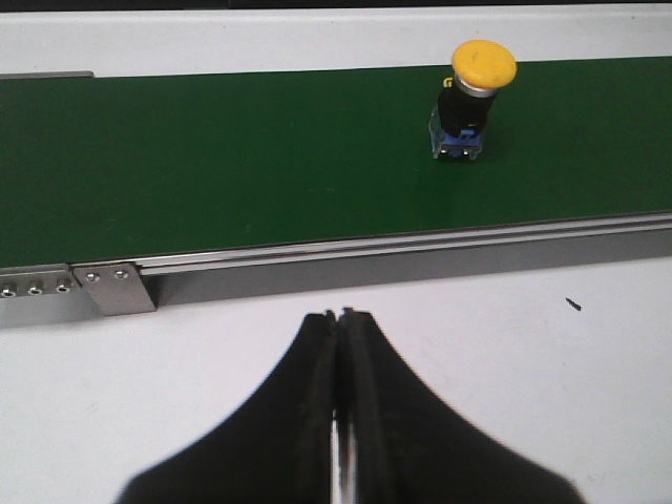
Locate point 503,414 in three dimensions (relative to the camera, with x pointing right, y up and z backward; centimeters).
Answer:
(10.8, -12.0, -33.6)

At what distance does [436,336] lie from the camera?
36.1 centimetres

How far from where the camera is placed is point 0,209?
1.007 ft

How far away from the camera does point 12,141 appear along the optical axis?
1.096 ft

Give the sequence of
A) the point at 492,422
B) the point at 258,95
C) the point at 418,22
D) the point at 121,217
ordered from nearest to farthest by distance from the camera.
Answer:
the point at 121,217 → the point at 492,422 → the point at 258,95 → the point at 418,22

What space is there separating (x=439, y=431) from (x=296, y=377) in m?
0.027

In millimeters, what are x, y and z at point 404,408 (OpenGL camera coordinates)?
(10, -27, -77)

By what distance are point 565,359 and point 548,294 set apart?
4.9 centimetres

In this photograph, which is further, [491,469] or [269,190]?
[269,190]

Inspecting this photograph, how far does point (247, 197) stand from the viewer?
12.84 inches

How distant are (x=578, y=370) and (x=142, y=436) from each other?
28.7cm

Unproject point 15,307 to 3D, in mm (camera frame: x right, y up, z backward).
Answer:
(-215, -52, -347)

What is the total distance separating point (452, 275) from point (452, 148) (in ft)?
0.327

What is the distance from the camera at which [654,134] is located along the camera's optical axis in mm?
380

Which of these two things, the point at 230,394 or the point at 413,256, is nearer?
the point at 230,394

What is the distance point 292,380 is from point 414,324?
288mm

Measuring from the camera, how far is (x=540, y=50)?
0.527m

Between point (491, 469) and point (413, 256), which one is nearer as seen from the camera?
point (491, 469)

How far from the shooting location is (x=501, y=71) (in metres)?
0.298

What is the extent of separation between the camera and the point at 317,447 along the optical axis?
7.1 cm

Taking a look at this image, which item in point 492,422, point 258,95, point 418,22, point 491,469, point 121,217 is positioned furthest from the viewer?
point 418,22

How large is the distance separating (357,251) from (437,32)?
1.017 feet

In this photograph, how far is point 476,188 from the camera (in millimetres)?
343
